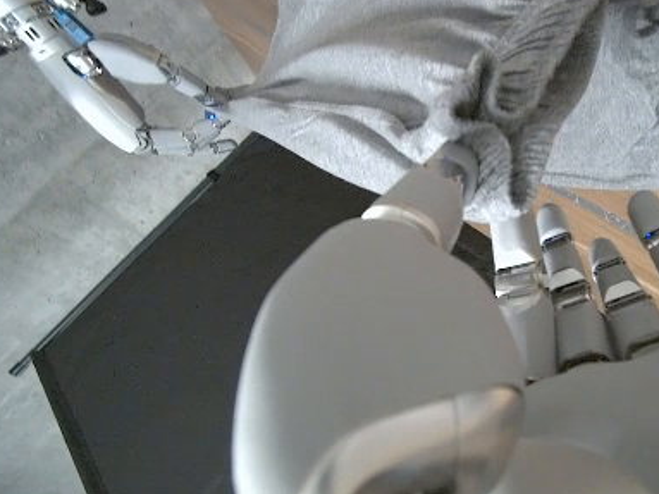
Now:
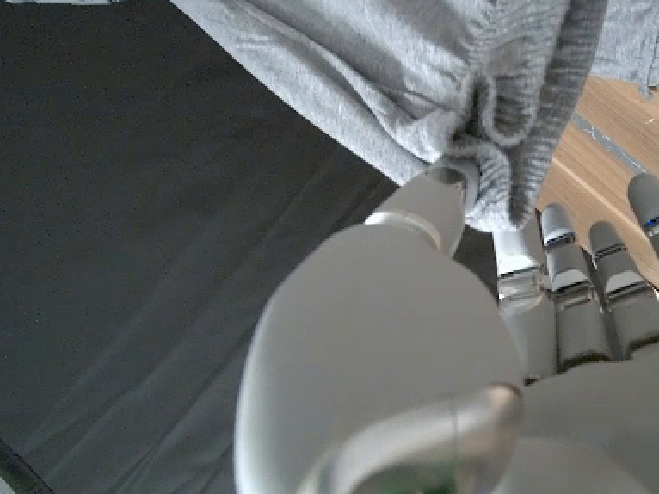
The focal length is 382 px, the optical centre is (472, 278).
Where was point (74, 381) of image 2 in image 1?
[205, 492]
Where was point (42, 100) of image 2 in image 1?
[223, 266]
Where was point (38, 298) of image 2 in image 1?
[193, 417]
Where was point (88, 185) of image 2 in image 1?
[241, 324]
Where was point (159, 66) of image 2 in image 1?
[300, 233]
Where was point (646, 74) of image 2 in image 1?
out of view
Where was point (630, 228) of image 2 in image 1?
out of view
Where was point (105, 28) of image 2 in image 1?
[269, 212]
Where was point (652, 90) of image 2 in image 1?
out of view
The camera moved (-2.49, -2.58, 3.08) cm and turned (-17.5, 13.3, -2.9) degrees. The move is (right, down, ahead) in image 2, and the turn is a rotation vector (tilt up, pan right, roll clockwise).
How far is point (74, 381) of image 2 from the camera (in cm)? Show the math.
Same point in image 1: (205, 492)
Lens distortion: small, but non-square pixels can throw off triangulation
Estimated depth ≈ 59.2 cm
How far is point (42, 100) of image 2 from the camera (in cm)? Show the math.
Same point in image 1: (223, 266)
Lens distortion: small, but non-square pixels can throw off triangulation
Estimated depth ≈ 65.0 cm
